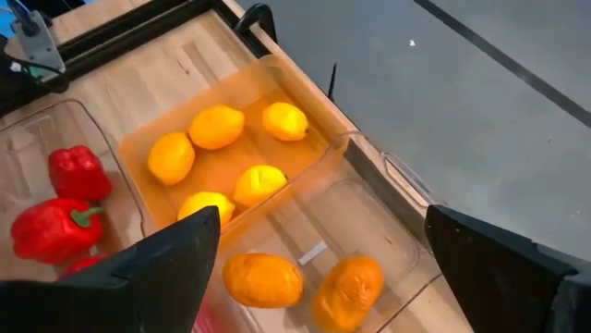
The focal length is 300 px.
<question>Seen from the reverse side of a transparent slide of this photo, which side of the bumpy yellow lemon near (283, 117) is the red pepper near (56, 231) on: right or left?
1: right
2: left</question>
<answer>1</answer>
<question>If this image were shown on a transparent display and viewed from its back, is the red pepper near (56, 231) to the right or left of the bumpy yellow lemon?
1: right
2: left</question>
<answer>1</answer>
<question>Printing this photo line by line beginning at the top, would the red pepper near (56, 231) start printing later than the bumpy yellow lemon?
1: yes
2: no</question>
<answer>1</answer>
